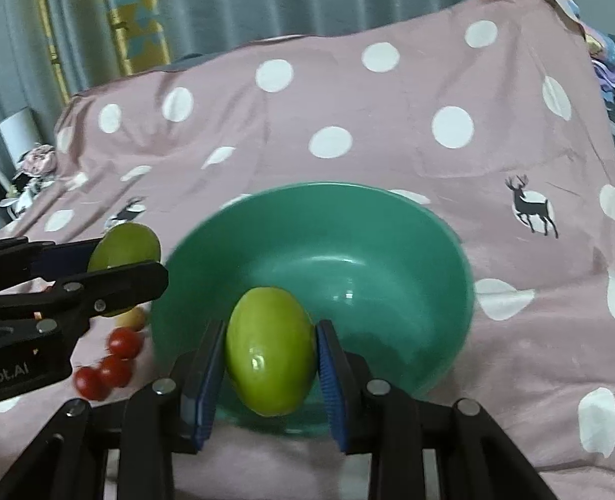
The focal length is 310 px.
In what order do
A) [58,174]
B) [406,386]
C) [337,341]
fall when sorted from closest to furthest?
[337,341] → [406,386] → [58,174]

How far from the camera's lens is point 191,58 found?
1.927 feet

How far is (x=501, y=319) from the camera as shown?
0.22 metres

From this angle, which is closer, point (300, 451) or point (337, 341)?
point (337, 341)

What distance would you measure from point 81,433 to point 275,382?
2.44 inches

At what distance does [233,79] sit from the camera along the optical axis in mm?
507

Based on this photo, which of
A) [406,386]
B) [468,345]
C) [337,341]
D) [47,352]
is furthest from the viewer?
[468,345]

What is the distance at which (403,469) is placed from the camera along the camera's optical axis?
49 millimetres

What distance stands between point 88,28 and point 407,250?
4.043ft

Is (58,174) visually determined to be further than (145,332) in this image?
Yes

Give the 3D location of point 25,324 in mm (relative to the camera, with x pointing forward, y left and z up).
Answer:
(58, 81, -22)

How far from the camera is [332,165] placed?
0.44m

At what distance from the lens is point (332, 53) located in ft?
1.59

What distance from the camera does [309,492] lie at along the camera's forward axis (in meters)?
0.14

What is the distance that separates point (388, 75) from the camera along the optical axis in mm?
453

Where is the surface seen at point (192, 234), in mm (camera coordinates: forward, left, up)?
(227, 89, 12)

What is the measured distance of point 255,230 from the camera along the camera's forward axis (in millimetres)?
269

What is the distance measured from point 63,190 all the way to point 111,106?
0.737 feet

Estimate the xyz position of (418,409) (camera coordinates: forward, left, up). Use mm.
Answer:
(74, -32, -44)

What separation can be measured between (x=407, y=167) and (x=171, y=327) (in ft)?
1.24

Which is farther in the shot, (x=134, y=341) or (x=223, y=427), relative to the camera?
(x=134, y=341)

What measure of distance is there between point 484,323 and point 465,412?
0.19 meters

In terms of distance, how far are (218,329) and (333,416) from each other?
53 millimetres
